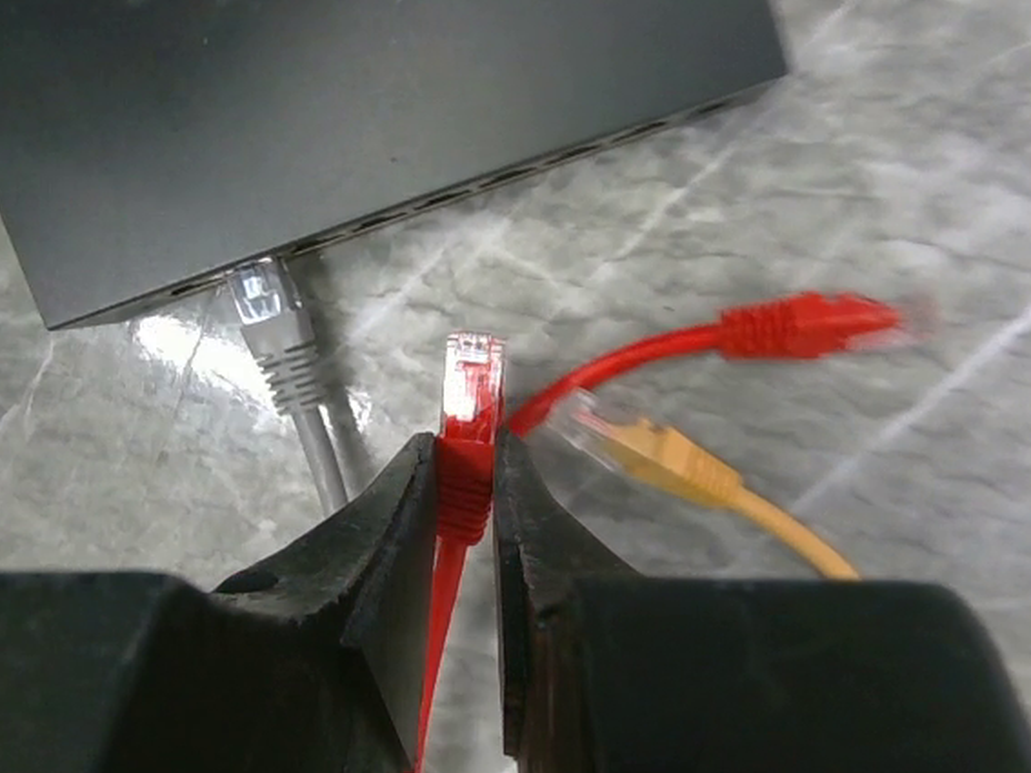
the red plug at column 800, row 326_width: 13 mm
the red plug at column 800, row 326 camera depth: 154 mm
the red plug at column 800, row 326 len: 47 mm
